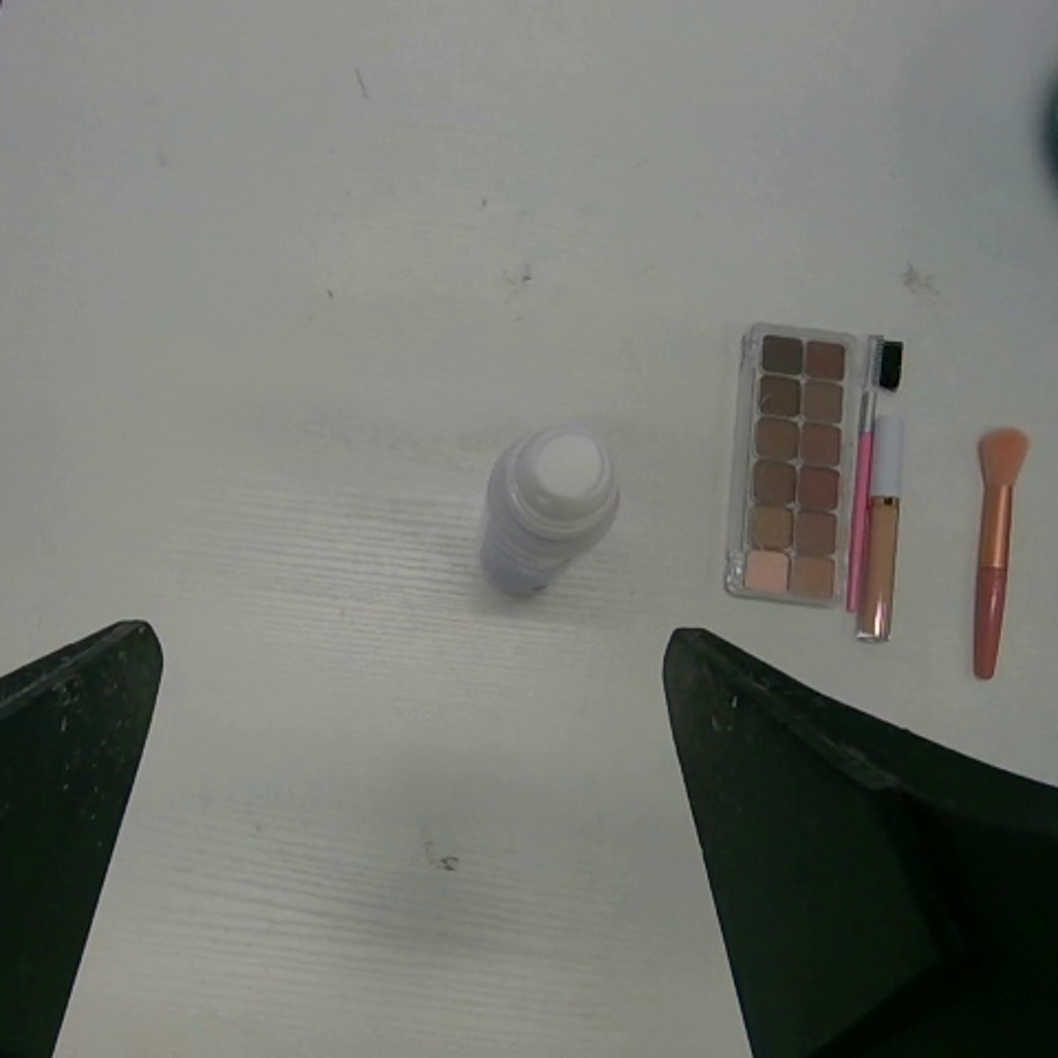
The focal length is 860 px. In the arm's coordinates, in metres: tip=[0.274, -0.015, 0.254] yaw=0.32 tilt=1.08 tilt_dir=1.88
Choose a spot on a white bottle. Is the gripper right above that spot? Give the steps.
White bottle: pixel (552, 490)
Spot straight below the gripper: (418, 689)
Offset right in the picture: about 0.038 m
Offset up in the picture: about 0.051 m
Picture right, in the arm's axes = (cos(yaw), sin(yaw)) = (cos(0.32), sin(0.32)) = (0.949, 0.315)
Picture up, in the arm's axes = (-sin(yaw), cos(yaw)) = (-0.315, 0.949)
Move = offset right * picture right + offset up * picture up = 0.038 * (0.949, 0.315) + 0.051 * (-0.315, 0.949) = (0.020, 0.060) m
Goal = tip + move = (0.274, -0.015) + (0.020, 0.060) = (0.294, 0.045) m
Length of the move = sqrt(0.020^2 + 0.060^2) = 0.063 m
Lined up (within 0.02 m)? 0.063 >= 0.02, so no
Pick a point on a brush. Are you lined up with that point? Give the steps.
Brush: pixel (1003, 446)
Spot straight below the gripper: (418, 689)
Offset right in the picture: about 0.274 m
Offset up in the picture: about 0.114 m
Picture right, in the arm's axes = (cos(yaw), sin(yaw)) = (cos(0.32), sin(0.32)) = (0.949, 0.315)
Picture up, in the arm's axes = (-sin(yaw), cos(yaw)) = (-0.315, 0.949)
Move = offset right * picture right + offset up * picture up = 0.274 * (0.949, 0.315) + 0.114 * (-0.315, 0.949) = (0.224, 0.194) m
Goal = tip + move = (0.274, -0.015) + (0.224, 0.194) = (0.498, 0.179) m
Length of the move = sqrt(0.224^2 + 0.194^2) = 0.296 m
Lined up (within 0.02 m)? 0.296 >= 0.02, so no
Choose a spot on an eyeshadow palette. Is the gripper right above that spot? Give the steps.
Eyeshadow palette: pixel (801, 375)
Spot straight below the gripper: (418, 689)
Offset right in the picture: about 0.181 m
Offset up in the picture: about 0.148 m
Picture right, in the arm's axes = (cos(yaw), sin(yaw)) = (cos(0.32), sin(0.32)) = (0.949, 0.315)
Picture up, in the arm's axes = (-sin(yaw), cos(yaw)) = (-0.315, 0.949)
Move = offset right * picture right + offset up * picture up = 0.181 * (0.949, 0.315) + 0.148 * (-0.315, 0.949) = (0.125, 0.197) m
Goal = tip + move = (0.274, -0.015) + (0.125, 0.197) = (0.399, 0.182) m
Length of the move = sqrt(0.125^2 + 0.197^2) = 0.233 m
Lined up (within 0.02 m)? 0.233 >= 0.02, so no
